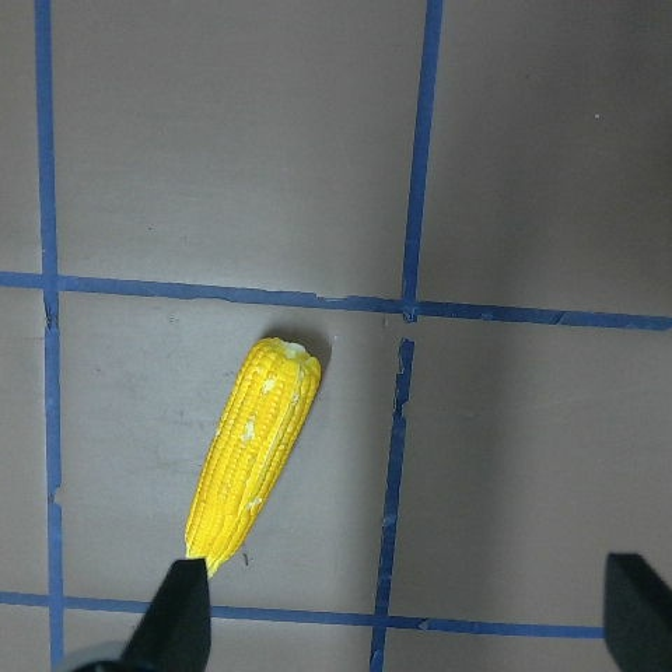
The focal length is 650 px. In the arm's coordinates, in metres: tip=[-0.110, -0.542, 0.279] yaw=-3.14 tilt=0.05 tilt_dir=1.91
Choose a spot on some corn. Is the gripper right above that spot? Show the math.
Corn: pixel (277, 384)
Going straight down, the gripper lands at: (364, 355)
Offset right in the image ≈ -0.055 m
Offset up in the image ≈ -0.009 m
Image right, in the arm's axes = (cos(yaw), sin(yaw)) = (cos(-3.14), sin(-3.14)) = (-1.000, -0.002)
Image up, in the arm's axes = (-sin(yaw), cos(yaw)) = (0.002, -1.000)
Move = offset right × image right + offset up × image up = -0.055 × (-1.000, -0.002) + (-0.009) × (0.002, -1.000) = (0.055, 0.009) m
Target = tip + move = (-0.110, -0.542) + (0.055, 0.009) = (-0.055, -0.533) m
Distance to move = √(0.055² + 0.009²) = 0.056 m
Lined up (within 0.02 m)? 0.056 ≥ 0.02, so no
